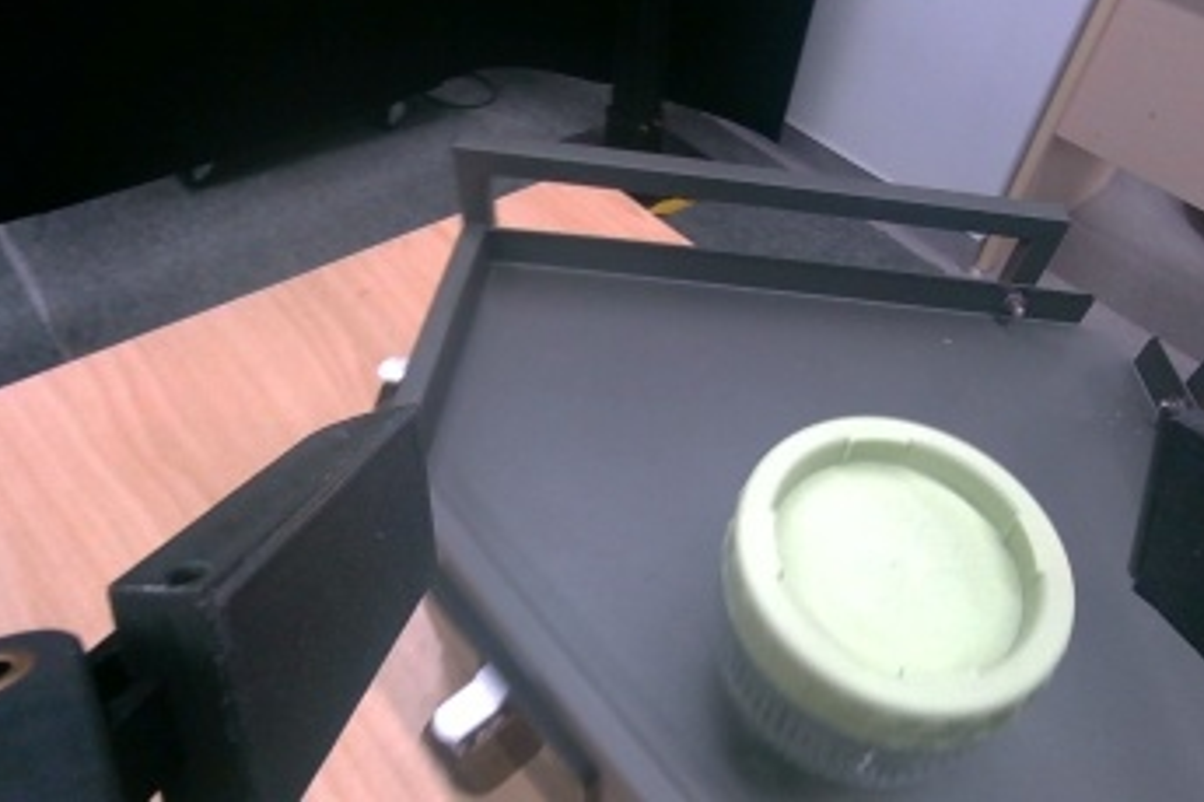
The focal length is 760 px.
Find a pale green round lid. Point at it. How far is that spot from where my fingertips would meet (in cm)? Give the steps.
Where the fingertips would meet: pixel (772, 425), depth ≈ 11.2 cm
Pale green round lid: pixel (897, 565), depth ≈ 18.1 cm
Ahead = object depth − fingertip depth = 18.1 − 11.2 = 6.9 cm
Right of the fingertips ≈ 3.5 cm
Down from the fingertips ≈ 3.8 cm
Straight-line distance = √(ahead² + right² + down²) = √(6.9² + 3.5² + 3.8²) = 8.6 cm
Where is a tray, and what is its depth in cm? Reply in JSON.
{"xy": [624, 365], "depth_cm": 30.2}
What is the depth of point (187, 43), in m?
1.287
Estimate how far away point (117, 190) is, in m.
1.350
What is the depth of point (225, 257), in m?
1.355
